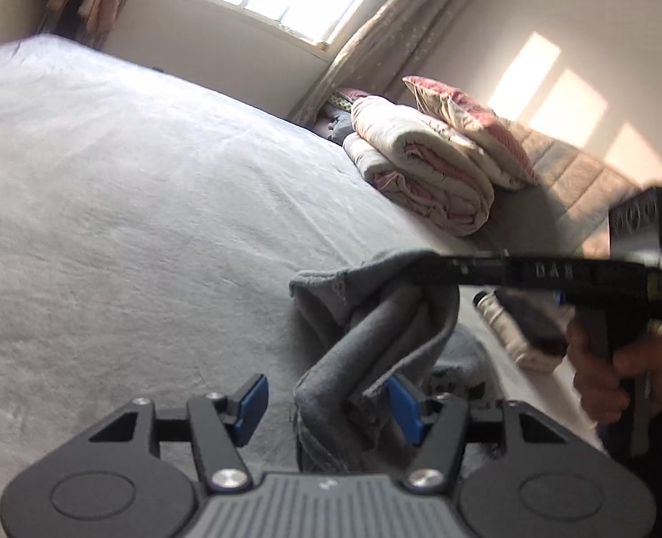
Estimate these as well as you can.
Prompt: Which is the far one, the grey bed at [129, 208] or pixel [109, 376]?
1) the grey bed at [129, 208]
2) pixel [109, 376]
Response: 1) the grey bed at [129, 208]

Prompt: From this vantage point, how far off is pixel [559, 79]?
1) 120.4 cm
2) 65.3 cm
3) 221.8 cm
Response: 1) 120.4 cm

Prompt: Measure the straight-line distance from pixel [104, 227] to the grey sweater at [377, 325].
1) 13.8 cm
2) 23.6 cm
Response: 2) 23.6 cm

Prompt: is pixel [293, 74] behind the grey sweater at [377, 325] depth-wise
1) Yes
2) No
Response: 1) Yes

